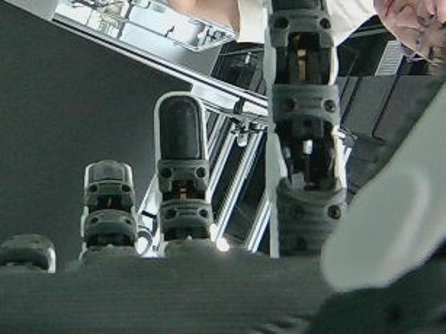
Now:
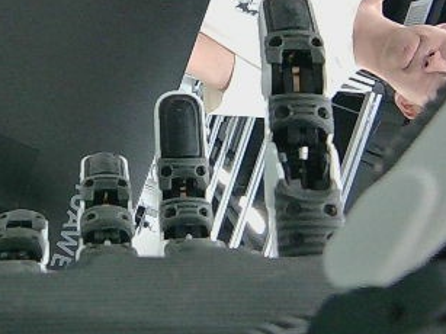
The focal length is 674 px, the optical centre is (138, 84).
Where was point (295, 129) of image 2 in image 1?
moved
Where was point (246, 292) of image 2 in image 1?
on the gripper
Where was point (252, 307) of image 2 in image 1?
on the gripper
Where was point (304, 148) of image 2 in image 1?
moved
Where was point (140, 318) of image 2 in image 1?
on the gripper
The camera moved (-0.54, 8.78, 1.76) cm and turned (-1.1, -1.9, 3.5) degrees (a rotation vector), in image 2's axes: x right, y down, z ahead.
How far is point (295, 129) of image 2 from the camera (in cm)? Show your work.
In image 1: it moved, so can't triangulate
Depth ≈ 17.8 cm
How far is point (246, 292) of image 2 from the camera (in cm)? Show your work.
In image 1: it moves with the camera, so can't triangulate
Depth ≈ 8.8 cm
